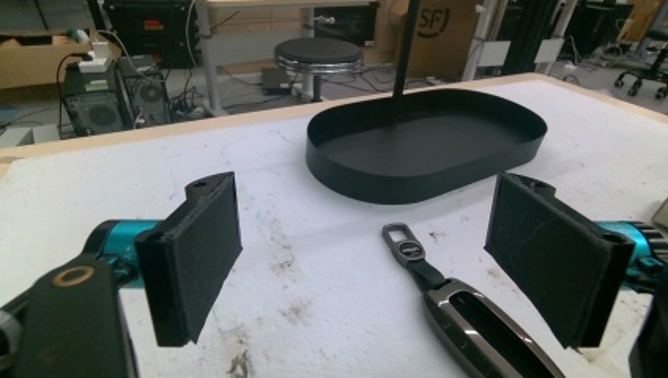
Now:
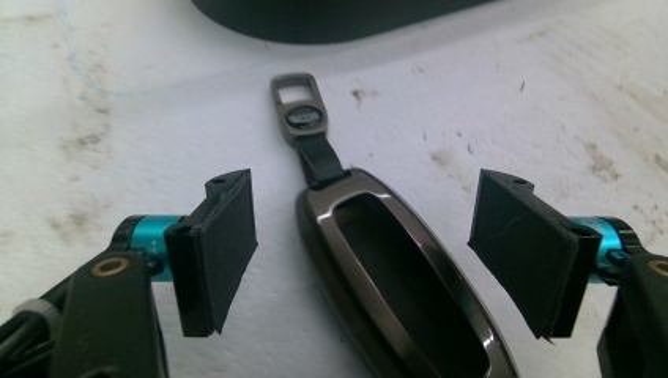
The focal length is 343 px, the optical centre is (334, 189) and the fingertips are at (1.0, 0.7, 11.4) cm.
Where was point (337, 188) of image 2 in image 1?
[446, 288]
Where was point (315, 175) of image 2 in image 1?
[432, 282]
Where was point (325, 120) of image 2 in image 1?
[423, 251]
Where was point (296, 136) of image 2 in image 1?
[409, 260]
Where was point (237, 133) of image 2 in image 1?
[369, 259]
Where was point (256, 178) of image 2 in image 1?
[387, 286]
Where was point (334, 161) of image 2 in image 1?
[439, 274]
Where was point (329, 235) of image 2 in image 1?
[449, 312]
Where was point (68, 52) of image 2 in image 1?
[255, 212]
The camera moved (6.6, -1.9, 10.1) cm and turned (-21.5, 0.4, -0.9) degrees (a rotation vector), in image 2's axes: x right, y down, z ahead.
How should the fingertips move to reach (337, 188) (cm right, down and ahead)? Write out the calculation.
Same point in image 1: (446, 288)
Lens distortion: small
Corrected for the turn = (446, 288) rotated by (21.5, -0.4, 0.9) degrees = (439, 158)
Disparity in x = 439 - 337 = 102 px
Pixels from centre = 439 - 334 = 105 px
Depth = (focal length * move right - pixels from centre * move ahead) / disparity = (343 * 6.6 - 105 * 10.1) / 102 = (2263.8 - 1060.5) / 102 = 1203.3 / 102 = 11.8 cm
Right of the camera = (x - centre x) * depth / focal length = (337 - 334) * 11.8 / 343 = 0.1 cm
Down from the camera = (y - centre y) * depth / focal length = (188 - 189) * 11.8 / 343 = 0.0 cm
Offset = (right, down, depth) - fingertips = (0.1, 0.0, 11.8) - (1.0, 0.7, 11.4) = (-0.9, -0.7, 0.4) cm
Between the fingers? maybe
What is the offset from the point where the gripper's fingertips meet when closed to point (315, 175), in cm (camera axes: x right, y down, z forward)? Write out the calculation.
Same point in image 1: (432, 282)
Lens distortion: small
Corrected for the turn = (432, 282) rotated by (21.5, -0.4, 0.9) degrees = (426, 152)
Disparity in x = 426 - 315 = 111 px
Pixels from centre = 426 - 334 = 92 px
Depth = (focal length * move right - pixels from centre * move ahead) / disparity = (343 * 6.6 - 92 * 10.1) / 111 = (2263.8 - 929.2) / 111 = 1334.6 / 111 = 12.0 cm
Right of the camera = (x - centre x) * depth / focal length = (315 - 334) * 12.0 / 343 = -0.7 cm
Down from the camera = (y - centre y) * depth / focal length = (175 - 189) * 12.0 / 343 = -0.5 cm
Offset = (right, down, depth) - fingertips = (-0.7, -0.5, 12.0) - (1.0, 0.7, 11.4) = (-1.7, -1.2, 0.6) cm
Between the fingers? maybe
